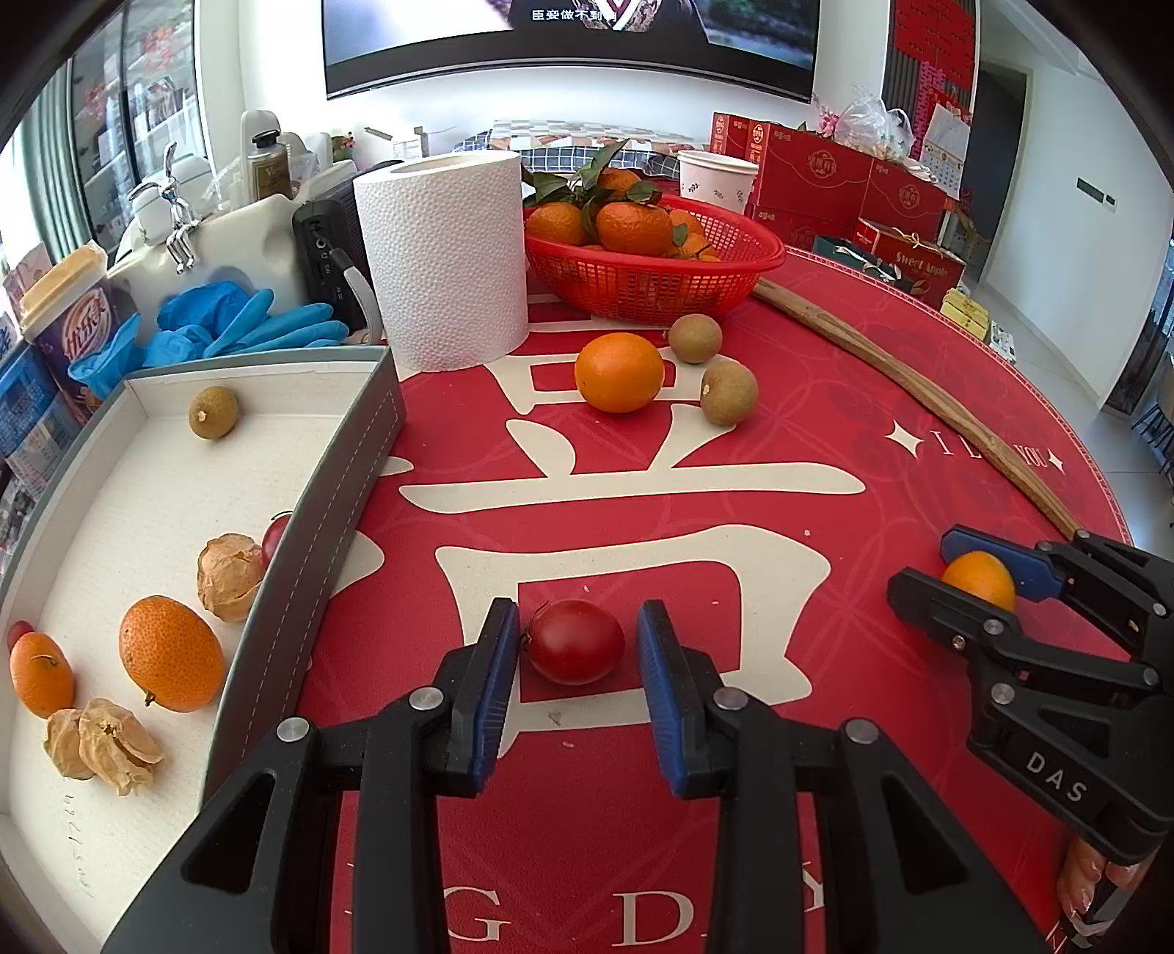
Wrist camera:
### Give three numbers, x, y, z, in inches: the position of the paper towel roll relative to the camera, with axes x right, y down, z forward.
(-2.1, -4.0, 6.5)

